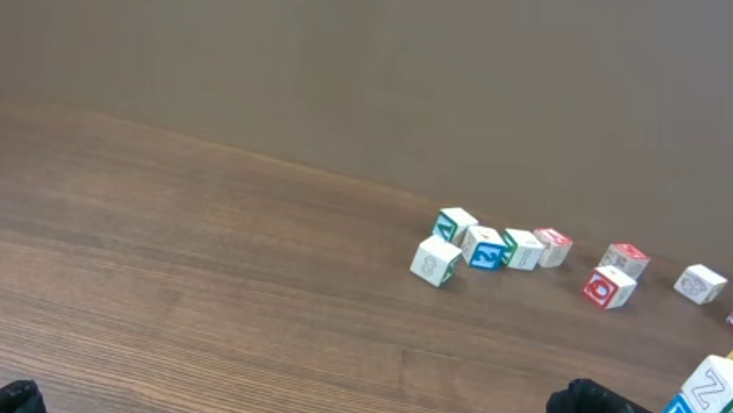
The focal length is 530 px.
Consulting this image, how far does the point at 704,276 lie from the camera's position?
0.601m

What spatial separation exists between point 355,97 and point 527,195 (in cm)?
23.6

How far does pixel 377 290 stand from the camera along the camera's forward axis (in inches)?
17.55

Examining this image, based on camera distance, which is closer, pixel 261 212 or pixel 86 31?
pixel 261 212

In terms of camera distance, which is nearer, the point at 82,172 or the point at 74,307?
the point at 74,307

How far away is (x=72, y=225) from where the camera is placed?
0.396 metres

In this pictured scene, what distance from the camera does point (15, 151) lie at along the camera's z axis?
467mm

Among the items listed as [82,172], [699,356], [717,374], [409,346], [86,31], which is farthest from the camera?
[86,31]

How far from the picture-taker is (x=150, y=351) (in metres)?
0.311

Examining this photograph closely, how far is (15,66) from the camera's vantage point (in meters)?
0.572

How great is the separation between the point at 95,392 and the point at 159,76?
0.406 m

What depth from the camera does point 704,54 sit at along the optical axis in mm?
582

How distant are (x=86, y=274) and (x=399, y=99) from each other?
376mm

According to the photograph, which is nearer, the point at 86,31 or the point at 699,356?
the point at 699,356

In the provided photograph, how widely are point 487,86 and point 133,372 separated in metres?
0.459

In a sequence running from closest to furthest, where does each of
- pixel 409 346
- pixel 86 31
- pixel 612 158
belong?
pixel 409 346
pixel 86 31
pixel 612 158

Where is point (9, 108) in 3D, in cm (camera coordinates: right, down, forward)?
(-39.0, -10.7, 54.1)

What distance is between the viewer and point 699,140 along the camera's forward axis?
0.625 metres

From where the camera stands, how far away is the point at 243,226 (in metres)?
0.469

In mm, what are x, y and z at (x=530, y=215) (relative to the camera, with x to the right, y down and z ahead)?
(195, 11, 668)

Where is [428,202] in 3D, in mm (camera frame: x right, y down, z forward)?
(71, -4, 639)

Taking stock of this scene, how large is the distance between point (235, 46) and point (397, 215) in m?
0.254

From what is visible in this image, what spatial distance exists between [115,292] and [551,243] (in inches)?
16.54
